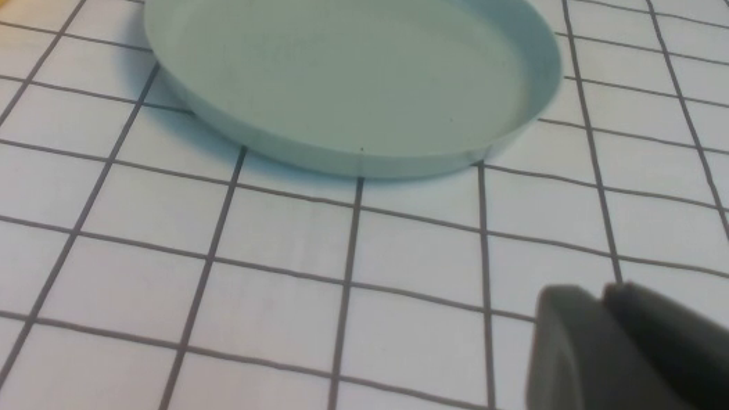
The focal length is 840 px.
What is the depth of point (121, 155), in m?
0.344
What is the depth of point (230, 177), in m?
0.340
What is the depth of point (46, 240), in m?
0.306
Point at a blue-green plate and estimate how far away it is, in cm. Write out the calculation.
Position in the image: (348, 54)
Endpoints: (143, 12), (555, 95)
Apparent size = sqrt((555 - 143)^2 + (95 - 12)^2) = 420 px
True size: about 18.8 cm
Depth = focal length * true size / apparent size = 840 * 18.8 / 420 = 37.6 cm
